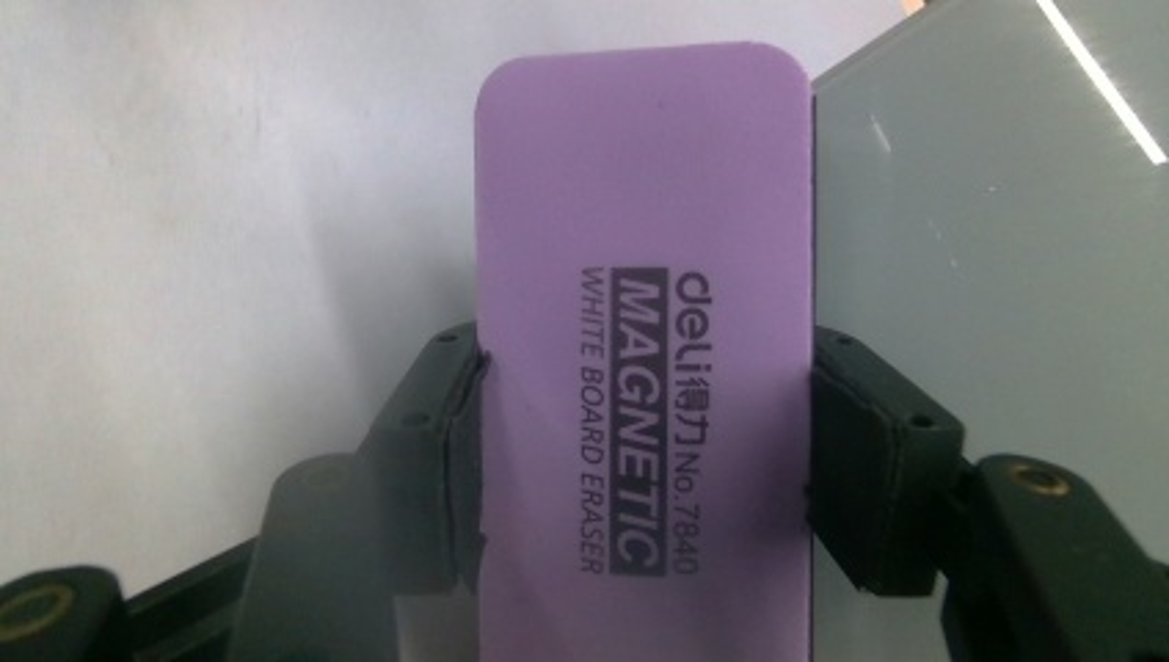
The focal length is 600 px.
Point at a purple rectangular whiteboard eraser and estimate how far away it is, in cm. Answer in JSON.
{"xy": [643, 144], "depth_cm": 7.9}
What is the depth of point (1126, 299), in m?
0.085
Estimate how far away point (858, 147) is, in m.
0.102
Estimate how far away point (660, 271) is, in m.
0.078
